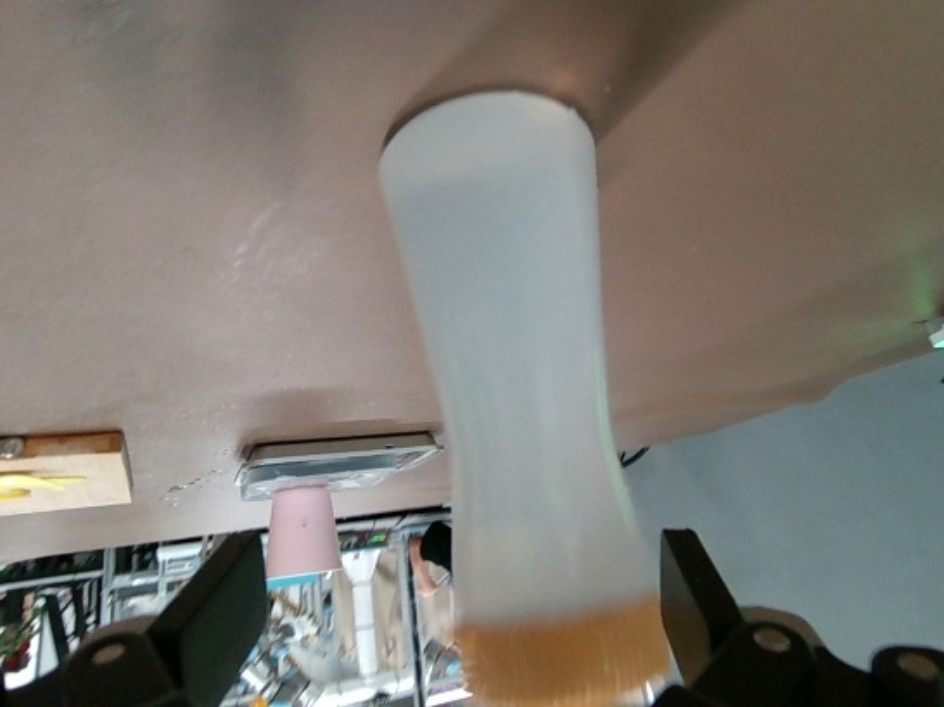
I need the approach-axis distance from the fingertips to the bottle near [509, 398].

0.5 inches.

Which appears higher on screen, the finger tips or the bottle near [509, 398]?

The bottle near [509, 398].

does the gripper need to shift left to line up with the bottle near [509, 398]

No.

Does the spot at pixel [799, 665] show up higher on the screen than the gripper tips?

No.

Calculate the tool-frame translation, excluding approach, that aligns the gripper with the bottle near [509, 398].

Right: 0.4 inches; up: 1.2 inches.

